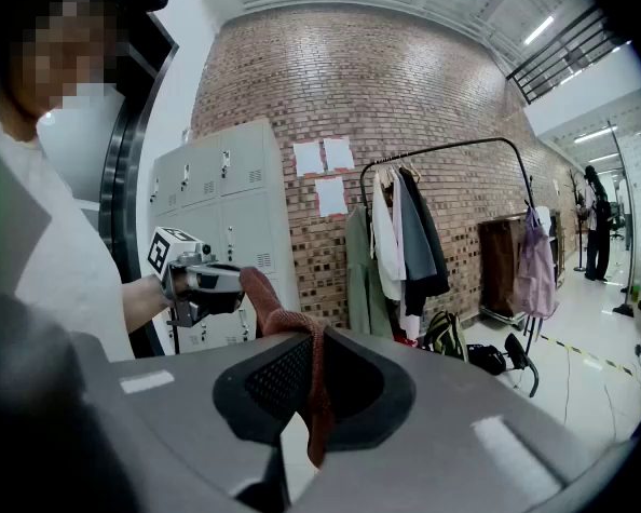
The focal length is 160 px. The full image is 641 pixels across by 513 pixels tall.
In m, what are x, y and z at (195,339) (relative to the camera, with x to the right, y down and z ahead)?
(-0.784, 0.533, 0.826)

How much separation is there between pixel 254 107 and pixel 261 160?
98.9 centimetres

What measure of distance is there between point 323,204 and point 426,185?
3.110 ft

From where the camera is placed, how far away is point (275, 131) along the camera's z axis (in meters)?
1.156

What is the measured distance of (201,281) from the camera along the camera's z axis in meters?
0.199

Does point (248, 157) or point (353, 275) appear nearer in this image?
point (248, 157)

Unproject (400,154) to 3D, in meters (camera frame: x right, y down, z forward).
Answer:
(0.507, -0.635, 0.853)

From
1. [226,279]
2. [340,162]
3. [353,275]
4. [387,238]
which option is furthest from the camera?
[340,162]

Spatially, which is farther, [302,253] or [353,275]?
[302,253]

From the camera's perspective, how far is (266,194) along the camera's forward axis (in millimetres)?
794

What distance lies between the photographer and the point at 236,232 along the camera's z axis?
807mm

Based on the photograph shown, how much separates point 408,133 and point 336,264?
54.46 inches

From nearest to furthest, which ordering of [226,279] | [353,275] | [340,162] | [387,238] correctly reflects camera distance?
1. [226,279]
2. [387,238]
3. [353,275]
4. [340,162]

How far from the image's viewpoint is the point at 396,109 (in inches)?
44.77

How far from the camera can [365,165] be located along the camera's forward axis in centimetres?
119.4

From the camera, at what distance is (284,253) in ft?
3.230

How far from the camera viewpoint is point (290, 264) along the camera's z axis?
3.780 ft

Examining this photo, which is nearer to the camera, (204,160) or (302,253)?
(204,160)

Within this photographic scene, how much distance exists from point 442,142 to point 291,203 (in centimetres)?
161.5

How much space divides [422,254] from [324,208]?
79.0cm

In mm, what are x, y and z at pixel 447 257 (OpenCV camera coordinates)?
(1156, 22, 1263)

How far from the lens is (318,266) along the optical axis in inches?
49.55

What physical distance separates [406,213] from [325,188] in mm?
711
